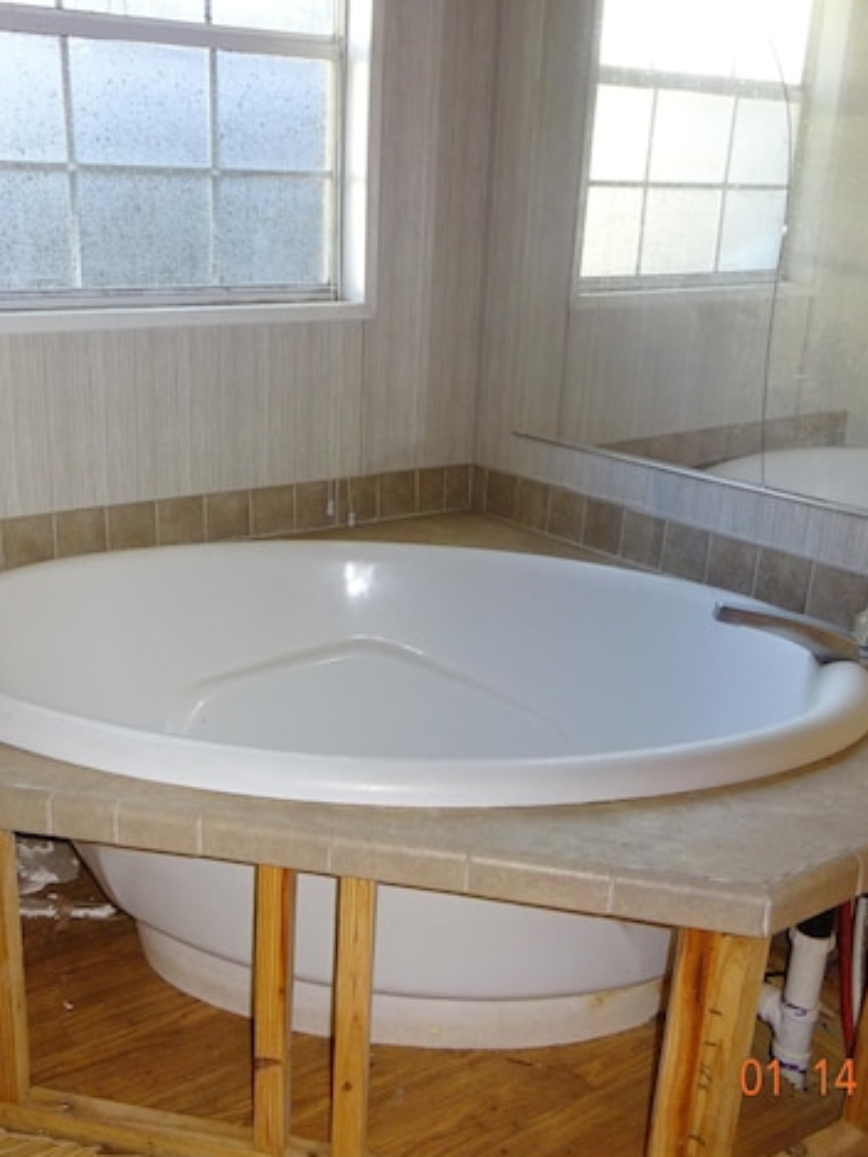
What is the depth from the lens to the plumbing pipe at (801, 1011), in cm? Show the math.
Opposite edges: (833, 911), (795, 1088)
Actual size across the view ≈ 27.6 cm
Apparent size = √((833 − 795)² + (1088 − 911)²) = 181 px
Focal length ≈ 1120 px
Distance = focal length × actual size ÷ apparent size = 1120 × 27.6 ÷ 181 = 170.8 cm
